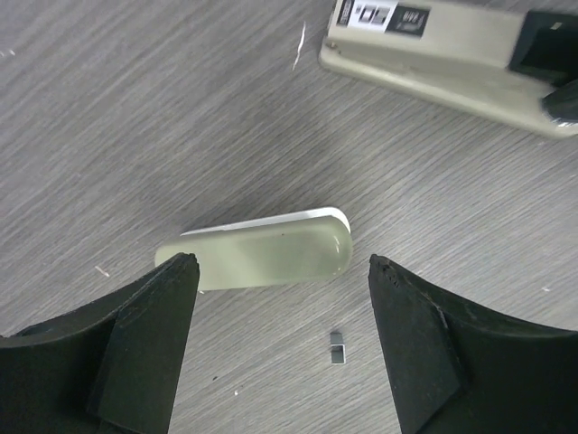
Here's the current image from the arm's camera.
How far is the stapler at 262,250 from me, looking through this camera? (Unit: inches) No need to be exact.

7 inches

Give me the difference in range between the spot at 460,268 and the spot at 469,386, the first being farther. (Unit: inches) No need to be exact.

6 inches

What's the range from the camera to the staples at 337,348? (Unit: inches) No need to be exact.

9 inches

The spot at 200,141 or the spot at 461,39: which one is farther away from the camera?

the spot at 200,141

Is the spot at 244,129 less than 6.3 inches out from the lens? Yes or no?

no

For this image, is the spot at 154,75 less than 4 inches away from the camera? Yes or no?

no

Report the depth value at the spot at 63,118. (Unit: inches) No need to be exact.

9 inches

How far is the stapler at 262,250 to the staples at 337,348? (Unit: inches) No need to be exact.

4 inches

